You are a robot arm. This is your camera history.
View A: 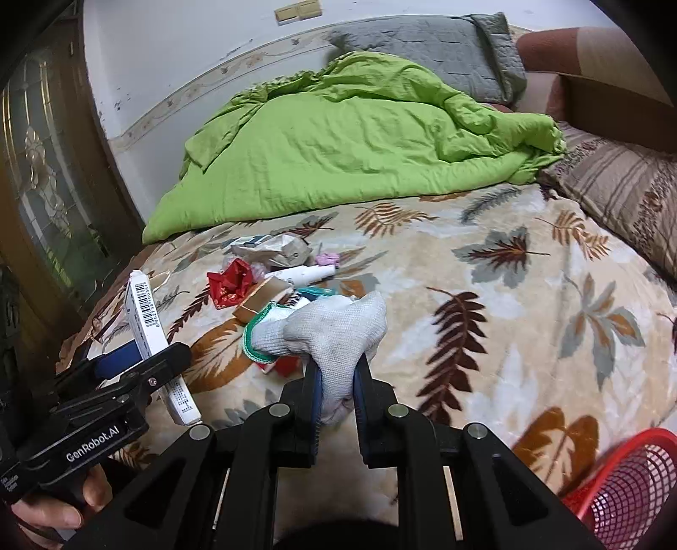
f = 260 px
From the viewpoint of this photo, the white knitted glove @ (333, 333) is 4 in away.
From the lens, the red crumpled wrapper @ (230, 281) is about 14 in away.
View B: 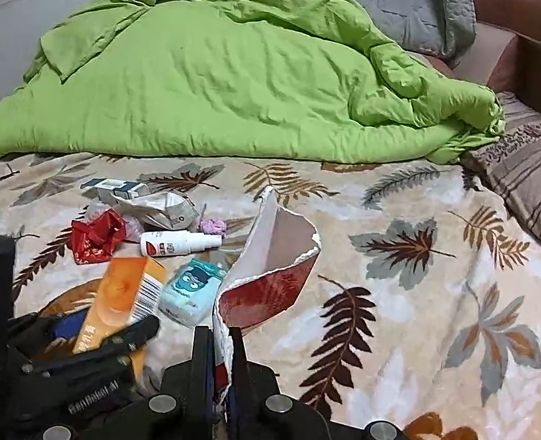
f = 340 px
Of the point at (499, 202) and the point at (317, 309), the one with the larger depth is the point at (499, 202).
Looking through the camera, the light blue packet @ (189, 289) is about 13 in away.
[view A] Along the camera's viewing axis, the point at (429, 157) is 22 in out.
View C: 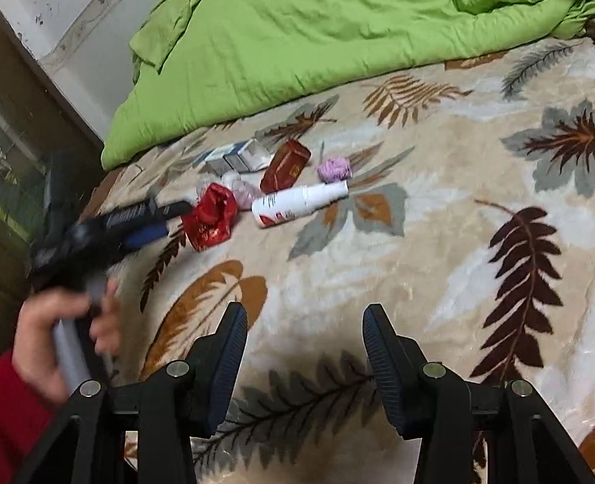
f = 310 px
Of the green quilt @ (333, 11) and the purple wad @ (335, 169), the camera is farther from the green quilt.
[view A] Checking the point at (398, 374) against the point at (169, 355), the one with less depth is the point at (169, 355).
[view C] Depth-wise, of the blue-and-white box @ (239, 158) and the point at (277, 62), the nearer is the blue-and-white box @ (239, 158).
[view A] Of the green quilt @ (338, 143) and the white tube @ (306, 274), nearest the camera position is the white tube.
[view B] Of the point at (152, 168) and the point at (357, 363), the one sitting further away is the point at (152, 168).
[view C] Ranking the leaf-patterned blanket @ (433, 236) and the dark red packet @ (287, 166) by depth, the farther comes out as the dark red packet.
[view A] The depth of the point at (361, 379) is 4 in.
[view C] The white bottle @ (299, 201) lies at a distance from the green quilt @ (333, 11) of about 16 in.
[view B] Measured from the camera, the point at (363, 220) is 19 in away.
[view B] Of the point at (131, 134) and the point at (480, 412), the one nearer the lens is the point at (480, 412).
